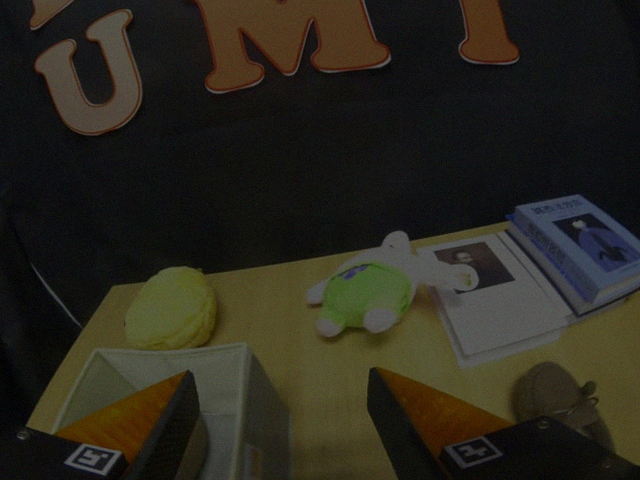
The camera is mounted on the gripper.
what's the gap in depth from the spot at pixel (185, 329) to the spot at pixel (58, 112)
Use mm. 97
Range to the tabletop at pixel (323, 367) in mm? 433
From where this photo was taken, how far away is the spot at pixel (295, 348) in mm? 476
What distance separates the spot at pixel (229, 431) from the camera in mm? 336
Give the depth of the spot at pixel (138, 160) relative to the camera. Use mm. 652
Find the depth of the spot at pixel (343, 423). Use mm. 343
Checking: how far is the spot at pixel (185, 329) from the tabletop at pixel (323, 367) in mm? 219
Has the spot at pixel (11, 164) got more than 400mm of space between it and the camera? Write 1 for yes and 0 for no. 1
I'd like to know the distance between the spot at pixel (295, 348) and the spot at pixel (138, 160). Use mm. 563
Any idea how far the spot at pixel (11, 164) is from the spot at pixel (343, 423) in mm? 1056
